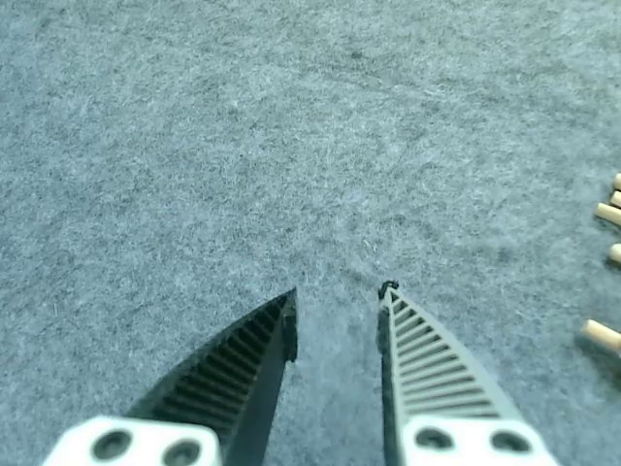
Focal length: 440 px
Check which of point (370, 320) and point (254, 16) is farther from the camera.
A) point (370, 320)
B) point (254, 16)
B) point (254, 16)
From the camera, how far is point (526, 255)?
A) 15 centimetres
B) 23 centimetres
A) 15 centimetres
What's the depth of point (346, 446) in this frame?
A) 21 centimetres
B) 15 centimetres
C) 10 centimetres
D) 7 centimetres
B) 15 centimetres
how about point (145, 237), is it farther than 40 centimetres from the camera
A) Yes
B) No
B) No
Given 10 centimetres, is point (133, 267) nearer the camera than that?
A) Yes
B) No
B) No
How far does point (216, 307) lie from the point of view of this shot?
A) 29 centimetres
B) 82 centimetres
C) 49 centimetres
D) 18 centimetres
D) 18 centimetres
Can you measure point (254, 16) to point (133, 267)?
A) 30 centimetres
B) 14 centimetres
B) 14 centimetres
